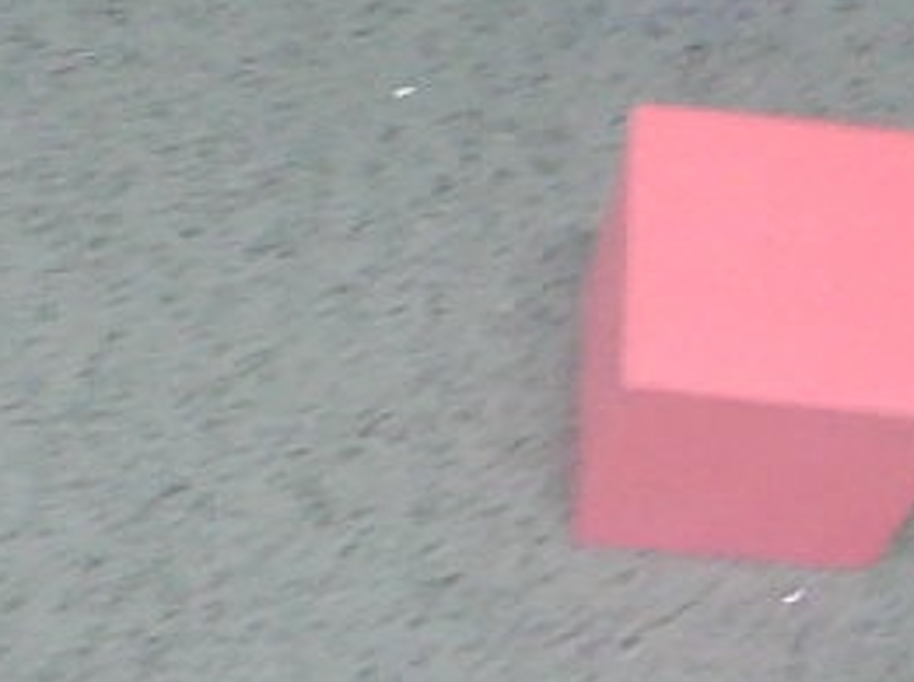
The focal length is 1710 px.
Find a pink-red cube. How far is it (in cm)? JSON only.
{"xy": [779, 393], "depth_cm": 28.7}
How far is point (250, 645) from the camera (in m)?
0.32
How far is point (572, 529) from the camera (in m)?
0.34
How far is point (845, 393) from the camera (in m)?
0.29
